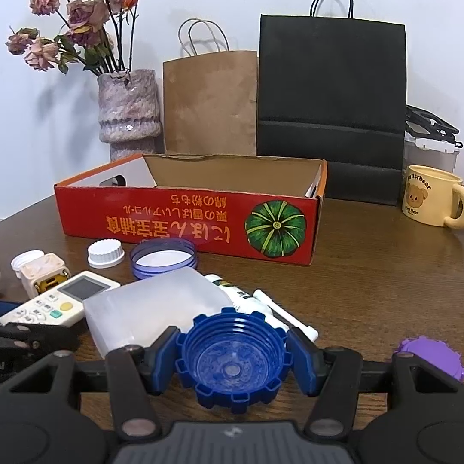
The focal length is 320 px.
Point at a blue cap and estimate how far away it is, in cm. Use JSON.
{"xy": [236, 361], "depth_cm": 13.1}
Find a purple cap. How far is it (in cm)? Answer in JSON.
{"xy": [435, 352], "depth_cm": 17.1}
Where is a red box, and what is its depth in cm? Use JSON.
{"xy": [251, 206], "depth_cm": 29.9}
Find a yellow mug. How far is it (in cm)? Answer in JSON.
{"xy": [435, 193], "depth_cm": 40.0}
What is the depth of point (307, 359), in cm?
10.3
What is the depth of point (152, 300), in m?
0.191
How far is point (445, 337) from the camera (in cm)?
20.8
